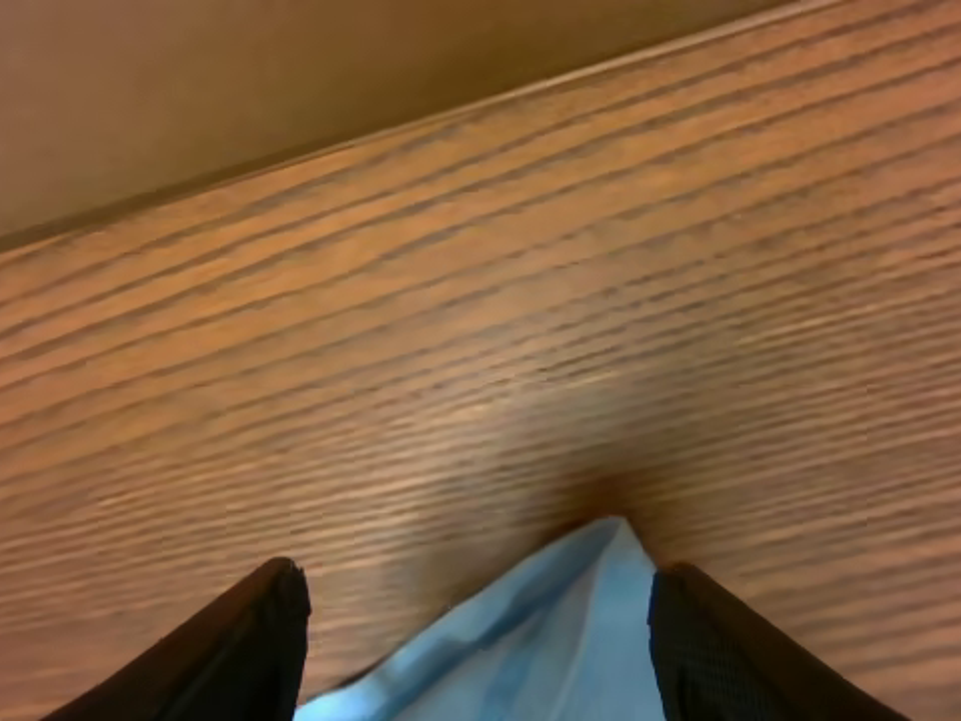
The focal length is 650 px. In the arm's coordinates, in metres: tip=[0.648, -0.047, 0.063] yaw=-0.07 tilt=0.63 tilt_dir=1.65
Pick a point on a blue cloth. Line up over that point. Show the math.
Blue cloth: pixel (533, 653)
Going straight down, the gripper lands at: (506, 550)
Gap right in the image ≈ 0.007 m
Gap up in the image ≈ -0.025 m
Image right, in the arm's axes = (cos(yaw), sin(yaw)) = (cos(-0.07), sin(-0.07)) = (0.998, -0.070)
Image up, in the arm's axes = (-sin(yaw), cos(yaw)) = (0.070, 0.998)
Move = gap right · image right + gap up · image up = 0.007 · (0.998, -0.070) + (-0.025) · (0.070, 0.998) = (0.005, -0.025) m
Target = tip + move = (0.648, -0.047) + (0.005, -0.025) = (0.653, -0.072) m
Distance to move = √(0.005² + (-0.025)²) = 0.025 m
Lined up already (within 0.02 m)? 0.025 ≥ 0.02, so no
